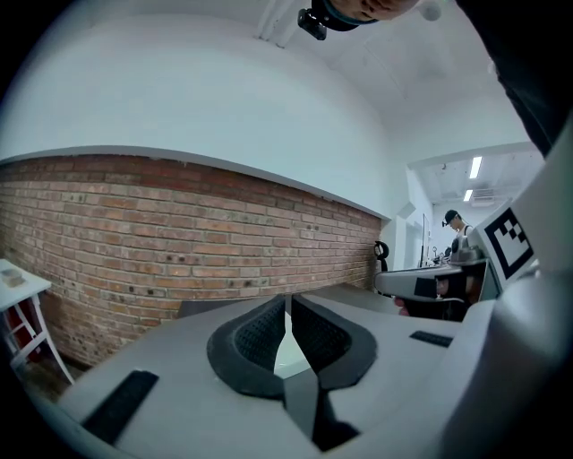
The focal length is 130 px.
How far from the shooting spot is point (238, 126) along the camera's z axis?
1.773 feet

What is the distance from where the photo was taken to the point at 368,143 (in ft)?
3.863

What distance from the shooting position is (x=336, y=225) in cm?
106.3

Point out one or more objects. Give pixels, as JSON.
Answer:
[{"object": "pale box", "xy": [288, 356]}]

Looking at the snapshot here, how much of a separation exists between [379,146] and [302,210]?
4.699ft

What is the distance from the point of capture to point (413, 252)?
216.9cm

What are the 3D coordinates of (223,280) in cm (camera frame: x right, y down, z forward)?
(-33.5, 26.7, 63.7)

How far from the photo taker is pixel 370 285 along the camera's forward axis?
1.375 metres

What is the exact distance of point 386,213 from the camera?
51.43 inches

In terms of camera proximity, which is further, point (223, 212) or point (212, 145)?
point (223, 212)

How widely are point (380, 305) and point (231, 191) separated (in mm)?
1085

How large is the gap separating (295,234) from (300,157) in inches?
18.49

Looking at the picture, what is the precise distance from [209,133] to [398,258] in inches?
82.68

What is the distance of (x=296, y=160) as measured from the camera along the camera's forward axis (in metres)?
0.707

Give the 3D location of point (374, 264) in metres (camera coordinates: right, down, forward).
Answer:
(1.031, 0.419, 1.421)

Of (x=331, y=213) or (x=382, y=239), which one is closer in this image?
(x=331, y=213)

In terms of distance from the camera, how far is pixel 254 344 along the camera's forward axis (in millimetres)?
70

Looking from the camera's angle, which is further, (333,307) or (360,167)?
(360,167)
